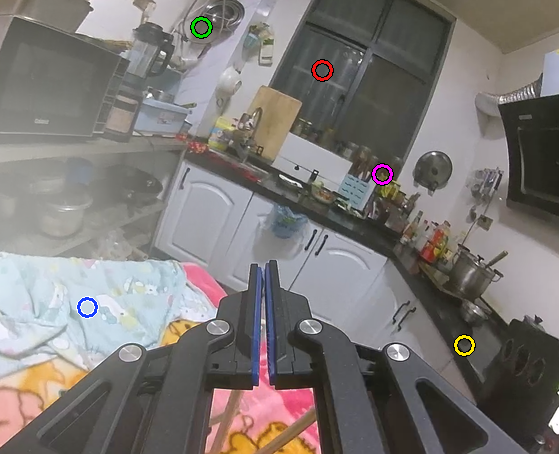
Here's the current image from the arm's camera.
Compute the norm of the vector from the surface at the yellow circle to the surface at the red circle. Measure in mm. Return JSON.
{"value_mm": 2003}

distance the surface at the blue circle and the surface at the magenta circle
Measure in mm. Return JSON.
{"value_mm": 1860}

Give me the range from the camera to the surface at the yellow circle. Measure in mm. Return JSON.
{"value_mm": 657}

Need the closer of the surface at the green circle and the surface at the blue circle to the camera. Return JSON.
{"value": "surface at the blue circle"}

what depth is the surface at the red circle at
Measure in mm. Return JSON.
{"value_mm": 1889}

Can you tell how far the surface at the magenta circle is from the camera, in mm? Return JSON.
{"value_mm": 1836}

